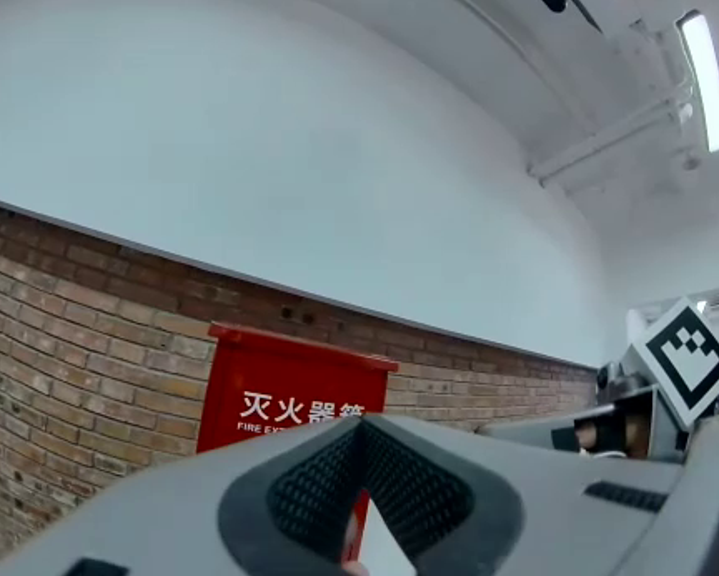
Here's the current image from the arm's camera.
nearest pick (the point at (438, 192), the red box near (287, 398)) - The red box near (287, 398)
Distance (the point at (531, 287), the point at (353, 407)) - 139 cm
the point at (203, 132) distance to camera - 66 cm
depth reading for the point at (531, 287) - 134 cm
